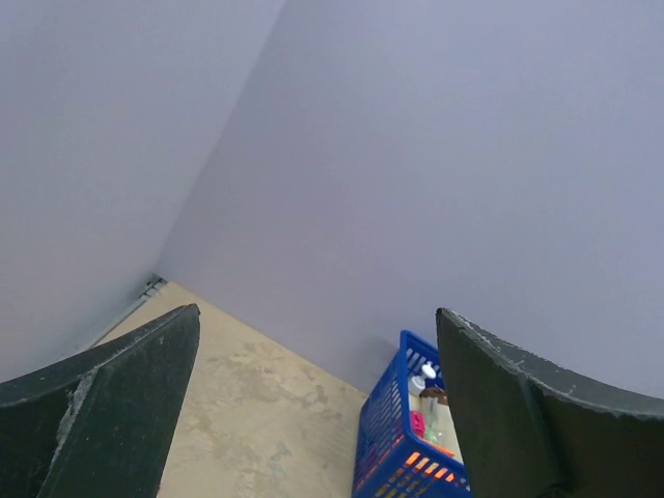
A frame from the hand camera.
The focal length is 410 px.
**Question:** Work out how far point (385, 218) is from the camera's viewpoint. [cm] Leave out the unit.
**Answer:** 77.1

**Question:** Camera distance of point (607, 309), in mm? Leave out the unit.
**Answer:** 785

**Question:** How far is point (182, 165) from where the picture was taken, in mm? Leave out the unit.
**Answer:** 667

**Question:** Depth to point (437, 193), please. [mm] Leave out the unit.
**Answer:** 742

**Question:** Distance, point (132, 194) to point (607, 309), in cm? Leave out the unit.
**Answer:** 86.7

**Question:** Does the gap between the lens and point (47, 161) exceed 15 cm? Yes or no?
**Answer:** yes

